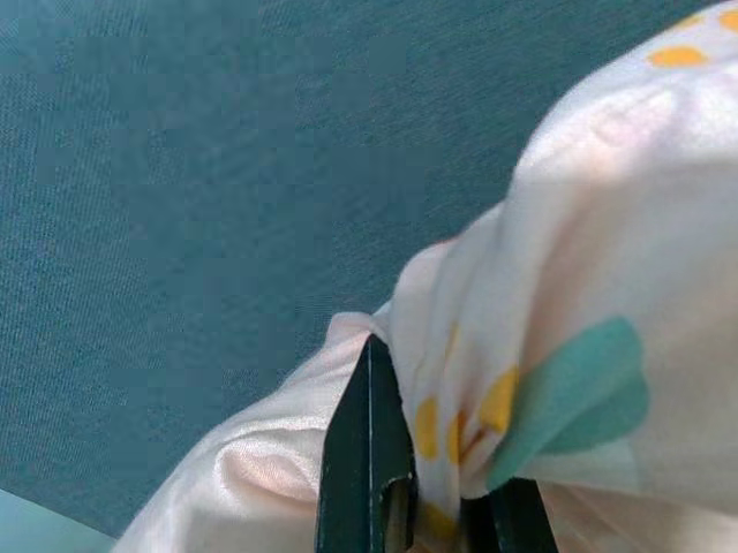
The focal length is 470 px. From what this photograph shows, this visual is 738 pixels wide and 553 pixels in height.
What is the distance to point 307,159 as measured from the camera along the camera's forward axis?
0.19 m

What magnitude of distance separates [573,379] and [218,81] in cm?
15.2

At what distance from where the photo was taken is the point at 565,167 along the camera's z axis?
0.226 ft

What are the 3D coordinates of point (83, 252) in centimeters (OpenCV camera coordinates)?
(-11.0, -0.7, 17.8)

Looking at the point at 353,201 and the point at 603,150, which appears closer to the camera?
the point at 603,150

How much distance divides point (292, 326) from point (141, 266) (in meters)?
0.07

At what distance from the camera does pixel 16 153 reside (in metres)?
0.15

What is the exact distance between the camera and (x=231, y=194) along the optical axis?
0.606 feet

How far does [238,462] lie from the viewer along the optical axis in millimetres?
101

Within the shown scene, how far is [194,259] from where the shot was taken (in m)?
0.19

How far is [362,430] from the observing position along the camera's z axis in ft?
0.24

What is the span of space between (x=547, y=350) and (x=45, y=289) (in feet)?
0.63

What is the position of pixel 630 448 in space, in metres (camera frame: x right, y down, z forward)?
(0.035, 0.024, 0.063)

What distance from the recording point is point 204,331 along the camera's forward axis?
214 millimetres

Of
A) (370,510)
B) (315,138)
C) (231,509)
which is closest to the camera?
(370,510)

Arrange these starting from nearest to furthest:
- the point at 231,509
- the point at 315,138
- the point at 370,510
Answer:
the point at 370,510, the point at 231,509, the point at 315,138

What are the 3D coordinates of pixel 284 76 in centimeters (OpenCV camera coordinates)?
(-3.1, -7.0, 16.9)

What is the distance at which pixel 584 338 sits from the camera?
6.2cm

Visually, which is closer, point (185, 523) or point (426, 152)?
point (185, 523)

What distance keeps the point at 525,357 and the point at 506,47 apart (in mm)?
166

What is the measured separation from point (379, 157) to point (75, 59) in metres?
0.11

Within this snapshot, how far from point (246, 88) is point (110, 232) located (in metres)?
0.07

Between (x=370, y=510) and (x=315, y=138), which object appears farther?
(x=315, y=138)
